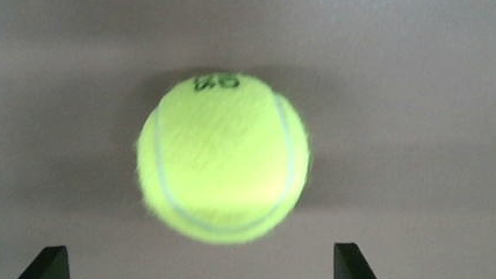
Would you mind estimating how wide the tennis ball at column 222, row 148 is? Something like 66 millimeters.
